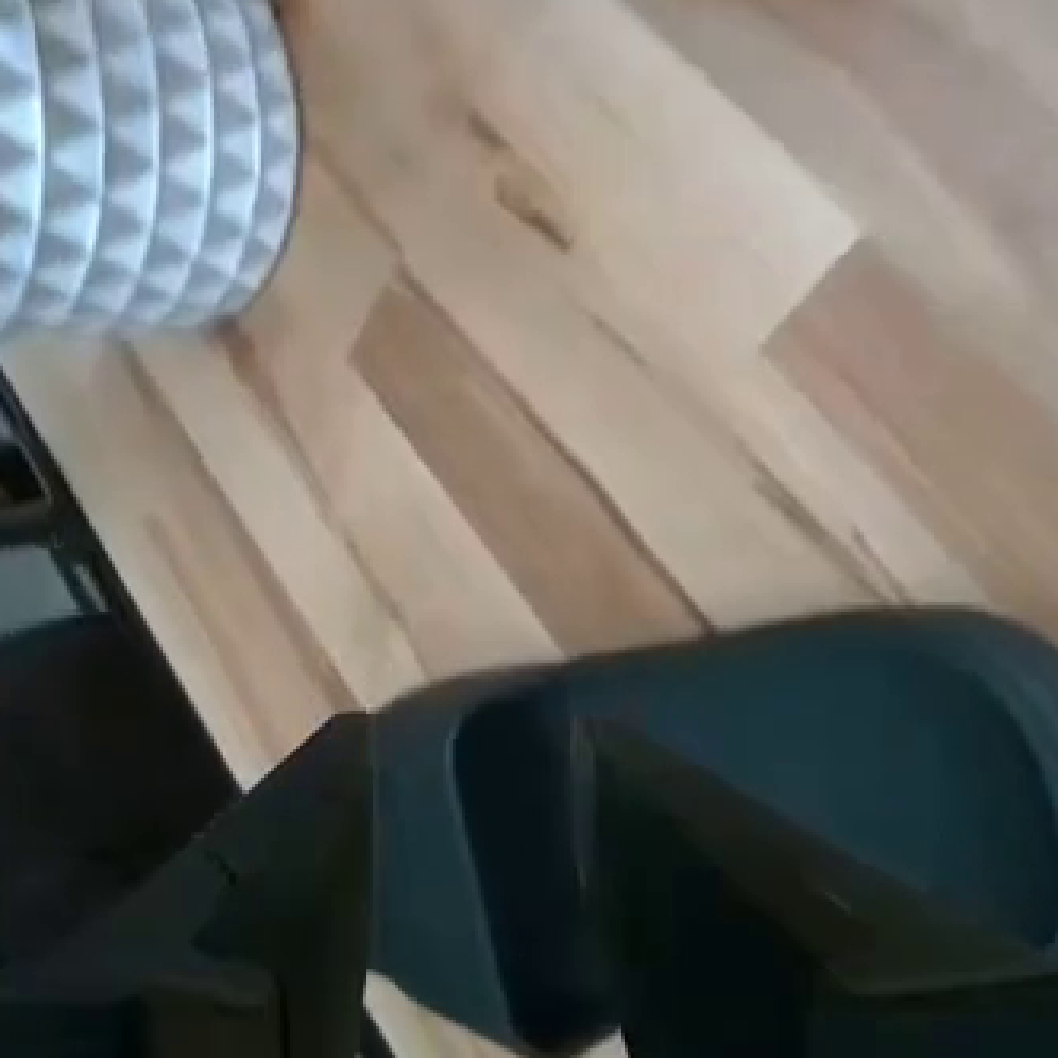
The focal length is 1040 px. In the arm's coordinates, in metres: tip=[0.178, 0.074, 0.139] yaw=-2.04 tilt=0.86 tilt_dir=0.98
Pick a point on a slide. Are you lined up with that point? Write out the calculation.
Slide: at (814, 795)
Where the gripper would land if lowered vertically: (1017, 537)
Gap right in the image ≈ -0.025 m
Gap up in the image ≈ -0.061 m
Image right, in the arm's axes = (cos(yaw), sin(yaw)) = (cos(-2.04), sin(-2.04)) = (-0.452, -0.892)
Image up, in the arm's axes = (-sin(yaw), cos(yaw)) = (0.892, -0.452)
Move = gap right × image right + gap up × image up = -0.025 × (-0.452, -0.892) + (-0.061) × (0.892, -0.452) = (-0.043, 0.050) m
New position = tip + move = (0.178, 0.074) + (-0.043, 0.050) = (0.135, 0.124) m
Distance to move = √((-0.043)² + 0.050²) = 0.066 m
Lined up (within 0.02 m)? 0.066 ≥ 0.02, so no
